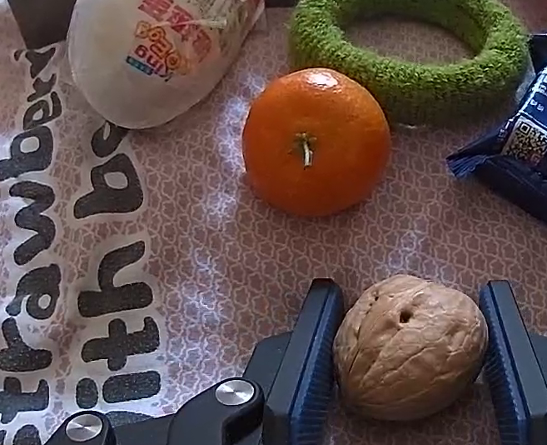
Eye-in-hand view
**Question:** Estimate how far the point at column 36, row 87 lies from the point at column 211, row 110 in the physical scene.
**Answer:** 7.8 cm

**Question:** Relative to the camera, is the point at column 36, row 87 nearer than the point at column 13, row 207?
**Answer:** no

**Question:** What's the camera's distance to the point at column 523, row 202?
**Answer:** 13.0 cm

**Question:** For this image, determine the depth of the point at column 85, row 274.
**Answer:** 13.4 cm

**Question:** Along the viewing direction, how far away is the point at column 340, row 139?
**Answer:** 12.1 cm

